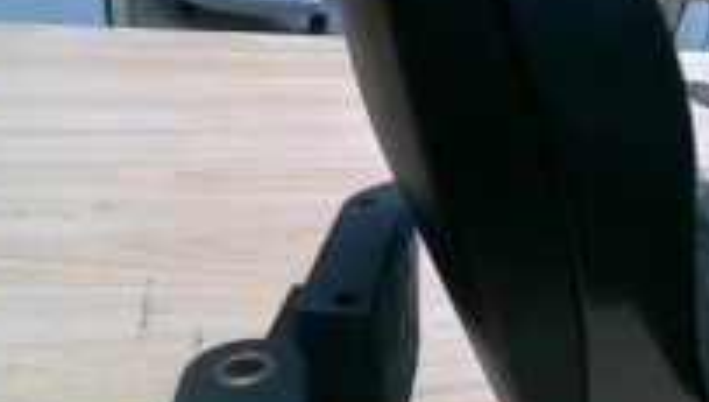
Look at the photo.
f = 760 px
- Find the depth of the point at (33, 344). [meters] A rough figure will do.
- That's 0.30 m.
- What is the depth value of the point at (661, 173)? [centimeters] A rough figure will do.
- It's 6 cm away.
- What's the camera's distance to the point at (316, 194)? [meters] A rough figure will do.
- The camera is 0.40 m from the point at (316, 194).
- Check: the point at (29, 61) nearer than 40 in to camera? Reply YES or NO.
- YES.
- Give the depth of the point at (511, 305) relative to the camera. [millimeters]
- Looks like 67 mm.
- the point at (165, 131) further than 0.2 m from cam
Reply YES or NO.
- YES.
